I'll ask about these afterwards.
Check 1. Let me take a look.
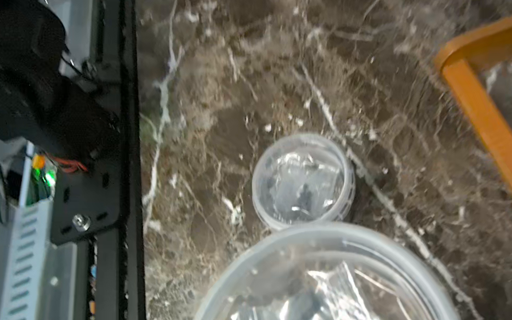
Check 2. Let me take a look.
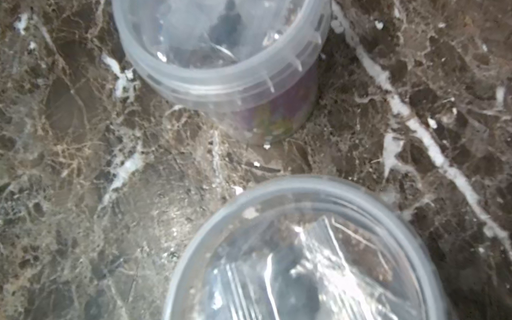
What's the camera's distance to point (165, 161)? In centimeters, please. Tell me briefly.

Point (165, 161) sits about 17.5 centimetres away.

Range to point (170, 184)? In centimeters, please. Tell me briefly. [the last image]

Depth: 17.1 centimetres.

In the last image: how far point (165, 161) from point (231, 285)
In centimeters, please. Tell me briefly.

I get 9.6 centimetres.

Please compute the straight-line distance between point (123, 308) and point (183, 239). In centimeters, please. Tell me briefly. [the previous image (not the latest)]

7.0 centimetres

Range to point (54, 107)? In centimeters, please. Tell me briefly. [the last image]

I'd say 19.9 centimetres.

